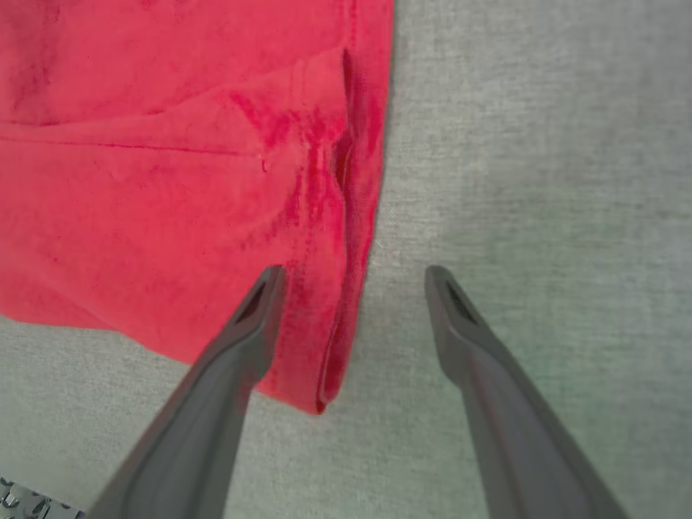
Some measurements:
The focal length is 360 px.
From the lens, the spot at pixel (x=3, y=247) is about 6.2 in away.
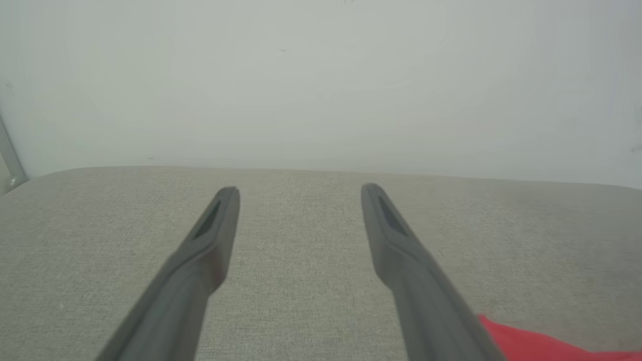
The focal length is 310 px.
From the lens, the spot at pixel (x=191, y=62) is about 21.8 in away.
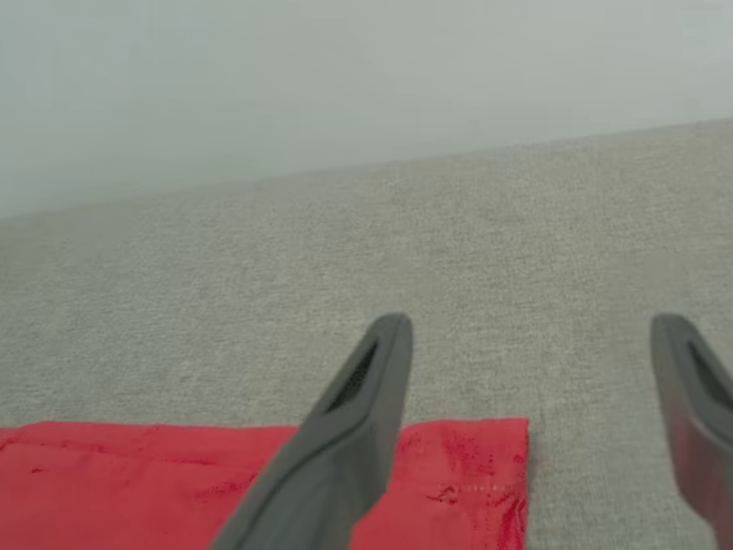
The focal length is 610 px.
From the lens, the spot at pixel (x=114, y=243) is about 16.7 in away.
